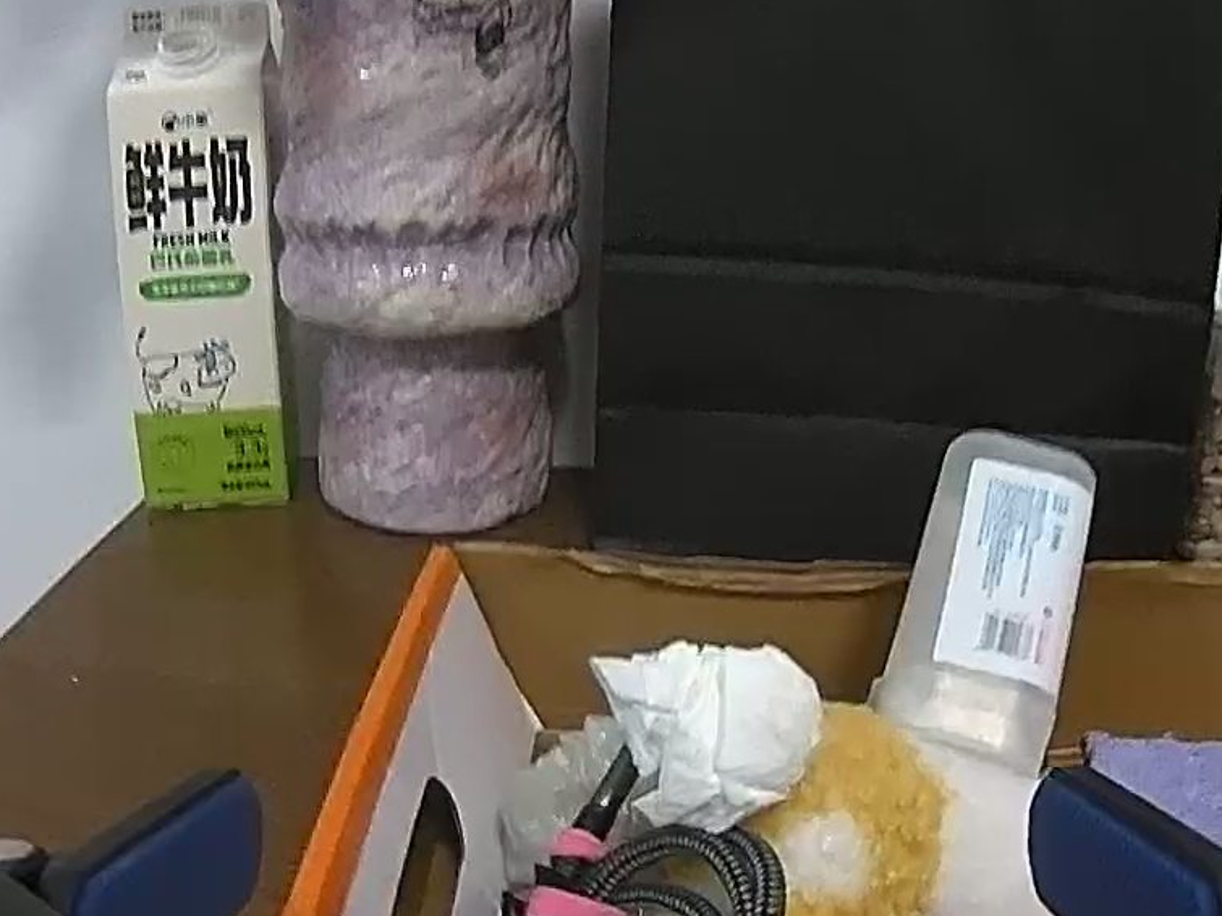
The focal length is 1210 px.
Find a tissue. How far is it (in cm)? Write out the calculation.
Location: (716, 720)
Edges: (631, 753), (818, 694)
Span in pixels = sqrt((818 - 631)^2 + (753 - 694)^2) = 196 px
Actual span ≈ 3.8 cm
Distance from the camera = focal length * actual span / span in pixels = 1210 * 3.8 / 196 = 23.5 cm
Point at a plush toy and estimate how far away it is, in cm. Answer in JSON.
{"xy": [895, 837], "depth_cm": 24.2}
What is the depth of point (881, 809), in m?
0.243
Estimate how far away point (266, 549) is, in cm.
51.4
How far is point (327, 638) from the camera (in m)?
0.445
